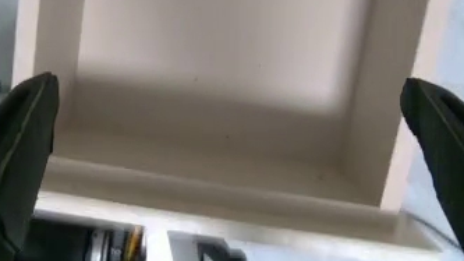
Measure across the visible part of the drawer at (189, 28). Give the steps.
Actual size ~ 35.8 cm
Endpoints: (20, 9), (437, 57)
Size in the image = sqrt((437 - 20)**2 + (57 - 9)**2) = 420 px
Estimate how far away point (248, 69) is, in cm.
52.7
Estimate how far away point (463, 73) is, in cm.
90.9
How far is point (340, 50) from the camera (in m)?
0.529
